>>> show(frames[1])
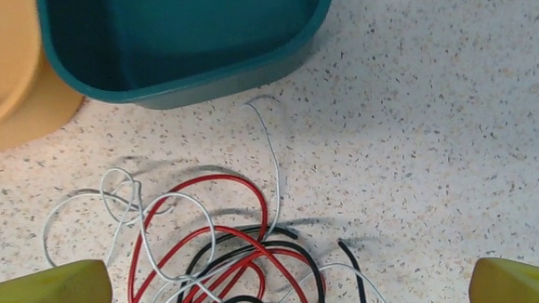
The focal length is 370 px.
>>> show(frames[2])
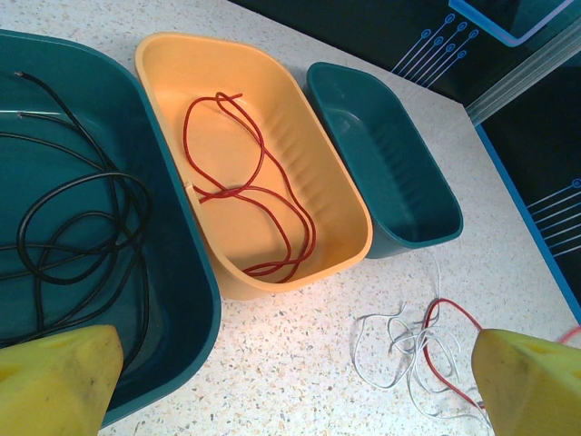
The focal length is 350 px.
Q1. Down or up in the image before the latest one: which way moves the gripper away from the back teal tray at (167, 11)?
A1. Down

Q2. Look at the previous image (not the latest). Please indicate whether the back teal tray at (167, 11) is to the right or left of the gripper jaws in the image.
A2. Left

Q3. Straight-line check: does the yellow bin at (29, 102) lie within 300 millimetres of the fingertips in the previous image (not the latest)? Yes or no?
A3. Yes

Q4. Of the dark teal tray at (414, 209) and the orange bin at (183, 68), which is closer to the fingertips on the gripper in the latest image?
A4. The orange bin

